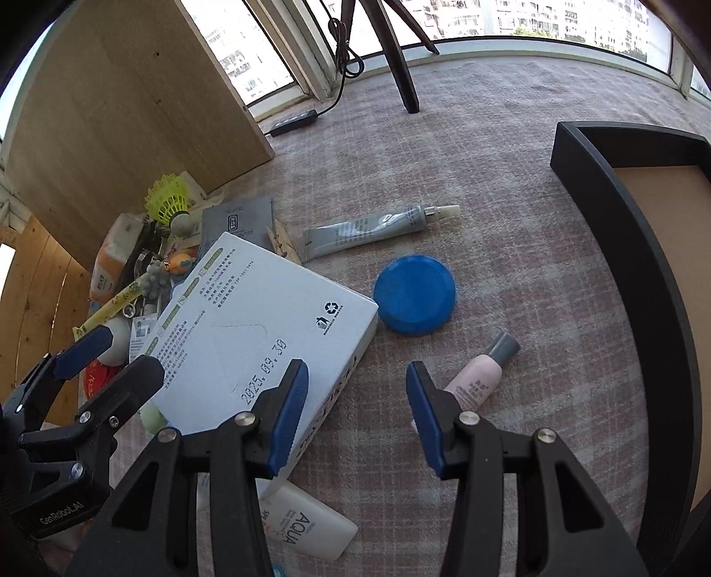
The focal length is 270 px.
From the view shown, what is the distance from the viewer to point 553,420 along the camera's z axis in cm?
11.2

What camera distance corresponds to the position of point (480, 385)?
4.76 inches

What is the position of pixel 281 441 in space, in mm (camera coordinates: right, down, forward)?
(-23, 45, 73)

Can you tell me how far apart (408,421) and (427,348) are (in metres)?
0.044

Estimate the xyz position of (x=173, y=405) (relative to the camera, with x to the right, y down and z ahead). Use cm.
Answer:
(-10.1, 6.1, 11.8)

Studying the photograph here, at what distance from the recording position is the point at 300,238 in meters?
0.218

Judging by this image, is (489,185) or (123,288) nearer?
(489,185)

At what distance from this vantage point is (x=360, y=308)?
0.452 ft

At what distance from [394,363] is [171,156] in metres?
0.346

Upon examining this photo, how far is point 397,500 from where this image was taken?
0.124 m

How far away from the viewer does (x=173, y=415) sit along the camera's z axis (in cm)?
11.6

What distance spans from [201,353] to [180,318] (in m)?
0.030

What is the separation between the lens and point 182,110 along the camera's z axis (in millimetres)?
208

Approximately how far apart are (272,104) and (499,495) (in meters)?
0.470

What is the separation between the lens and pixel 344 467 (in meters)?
0.142

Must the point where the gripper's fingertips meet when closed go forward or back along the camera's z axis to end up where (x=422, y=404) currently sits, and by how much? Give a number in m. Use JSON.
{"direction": "back", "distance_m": 0.042}

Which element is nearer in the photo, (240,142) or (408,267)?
(408,267)

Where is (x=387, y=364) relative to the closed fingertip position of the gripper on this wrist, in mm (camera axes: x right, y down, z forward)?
(17, 4, 29)

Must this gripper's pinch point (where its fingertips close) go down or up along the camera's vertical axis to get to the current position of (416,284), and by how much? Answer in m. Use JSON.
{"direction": "up", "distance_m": 0.043}

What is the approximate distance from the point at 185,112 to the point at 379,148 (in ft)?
0.741

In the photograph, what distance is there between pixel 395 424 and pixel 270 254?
12.4 cm

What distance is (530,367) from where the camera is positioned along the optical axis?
0.420 feet

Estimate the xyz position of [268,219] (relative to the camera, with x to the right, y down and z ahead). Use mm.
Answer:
(-81, -70, 235)

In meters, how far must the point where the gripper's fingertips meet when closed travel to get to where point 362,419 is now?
0.042

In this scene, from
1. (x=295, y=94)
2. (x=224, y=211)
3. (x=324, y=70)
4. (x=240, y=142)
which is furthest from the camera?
(x=295, y=94)

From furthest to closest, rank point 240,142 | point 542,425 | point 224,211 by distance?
point 240,142 → point 224,211 → point 542,425

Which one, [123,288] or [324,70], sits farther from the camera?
[324,70]
